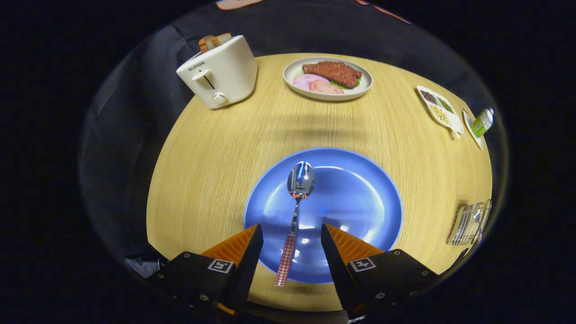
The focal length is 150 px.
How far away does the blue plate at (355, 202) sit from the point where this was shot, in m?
0.185 m
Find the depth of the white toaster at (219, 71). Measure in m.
0.188 m
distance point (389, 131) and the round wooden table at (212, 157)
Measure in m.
0.342 m
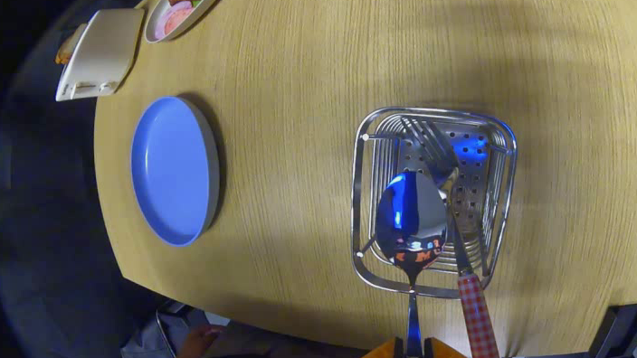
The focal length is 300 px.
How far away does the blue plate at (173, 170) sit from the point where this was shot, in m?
0.382 m
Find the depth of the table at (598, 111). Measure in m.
0.150 m
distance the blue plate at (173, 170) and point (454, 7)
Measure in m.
0.387 m
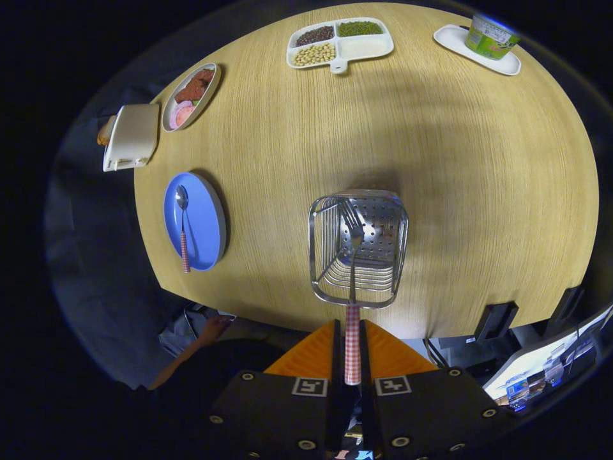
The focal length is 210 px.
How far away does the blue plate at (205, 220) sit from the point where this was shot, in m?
0.370 m
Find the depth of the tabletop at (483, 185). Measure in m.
0.173 m
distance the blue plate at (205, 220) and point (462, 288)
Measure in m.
0.445 m
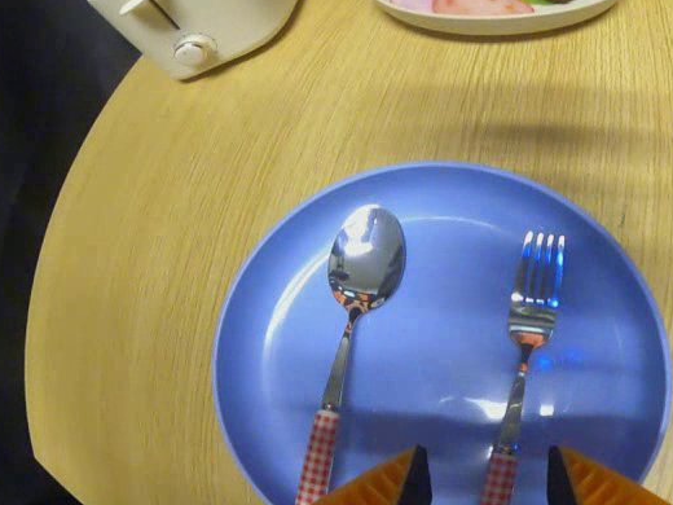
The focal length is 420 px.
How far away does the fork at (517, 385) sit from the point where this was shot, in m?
0.166 m
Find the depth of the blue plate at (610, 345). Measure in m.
0.150 m
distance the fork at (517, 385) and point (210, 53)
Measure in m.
0.355 m
